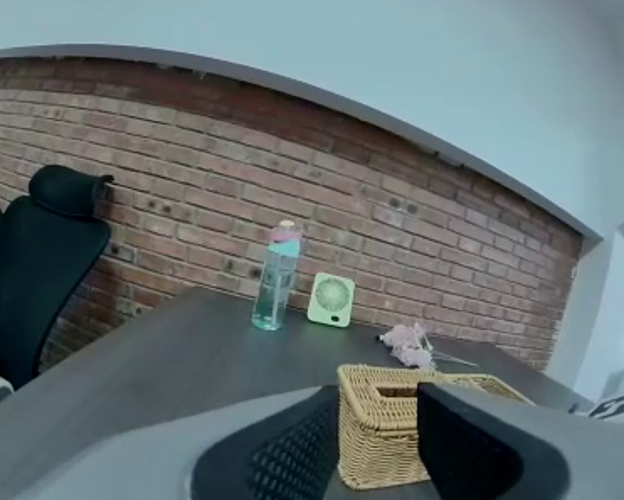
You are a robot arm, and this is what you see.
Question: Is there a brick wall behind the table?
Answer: Yes, there is.

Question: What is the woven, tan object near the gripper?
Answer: A wicker basket

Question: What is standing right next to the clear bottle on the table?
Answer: A small light green fan is next to the bottle.

Question: How far from the spot at [591, 182] is the spot at [380, 428]?
Answer: 145.1 centimetres.

